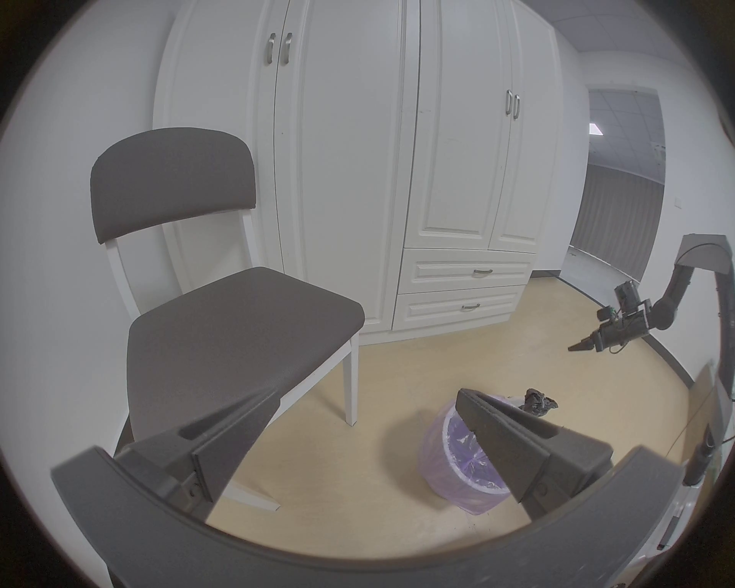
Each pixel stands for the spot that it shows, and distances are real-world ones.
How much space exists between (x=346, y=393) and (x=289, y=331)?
274 mm

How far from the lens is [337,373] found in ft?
2.41

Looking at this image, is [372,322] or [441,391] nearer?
[441,391]

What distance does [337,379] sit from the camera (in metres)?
0.71

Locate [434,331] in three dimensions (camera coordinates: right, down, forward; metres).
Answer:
(0.329, 0.177, 0.934)

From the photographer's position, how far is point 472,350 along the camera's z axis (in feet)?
2.84

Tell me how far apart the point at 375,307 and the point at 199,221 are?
0.67 metres

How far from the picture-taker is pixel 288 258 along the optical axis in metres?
0.59

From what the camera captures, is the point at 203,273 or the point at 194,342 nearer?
the point at 194,342

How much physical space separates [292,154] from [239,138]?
144mm

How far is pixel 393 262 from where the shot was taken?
2.248ft

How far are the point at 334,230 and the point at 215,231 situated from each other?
36.3cm

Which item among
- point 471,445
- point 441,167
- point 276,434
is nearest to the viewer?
point 471,445

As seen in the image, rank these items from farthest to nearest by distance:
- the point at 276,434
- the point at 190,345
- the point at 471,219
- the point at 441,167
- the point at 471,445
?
the point at 471,219
the point at 441,167
the point at 276,434
the point at 471,445
the point at 190,345

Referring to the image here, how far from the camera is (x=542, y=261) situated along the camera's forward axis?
5.495 feet

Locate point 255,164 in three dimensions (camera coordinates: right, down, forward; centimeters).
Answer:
(-30.3, -35.4, 43.5)

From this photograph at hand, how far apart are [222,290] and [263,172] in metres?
0.34

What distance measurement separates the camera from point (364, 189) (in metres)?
0.54

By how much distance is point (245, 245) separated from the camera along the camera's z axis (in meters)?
0.48

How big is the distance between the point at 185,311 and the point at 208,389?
0.22 metres

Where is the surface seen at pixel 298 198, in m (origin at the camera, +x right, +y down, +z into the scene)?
(-0.195, -0.272, 0.514)

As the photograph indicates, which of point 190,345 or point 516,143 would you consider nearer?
point 190,345

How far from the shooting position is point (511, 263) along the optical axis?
821mm
